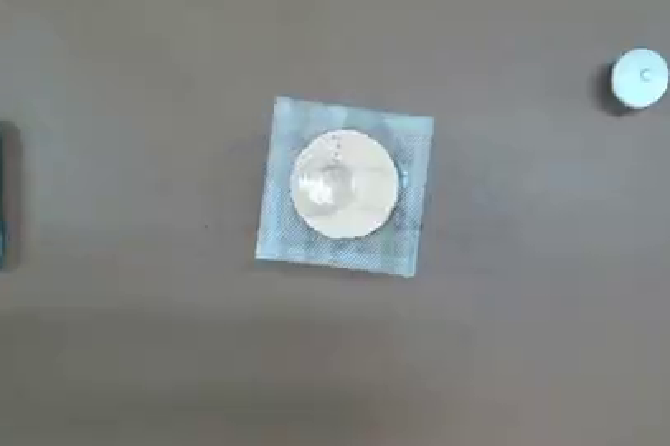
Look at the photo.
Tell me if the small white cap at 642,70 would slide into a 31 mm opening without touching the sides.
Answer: Nope.
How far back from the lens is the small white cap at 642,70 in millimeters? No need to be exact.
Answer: Around 579 mm.
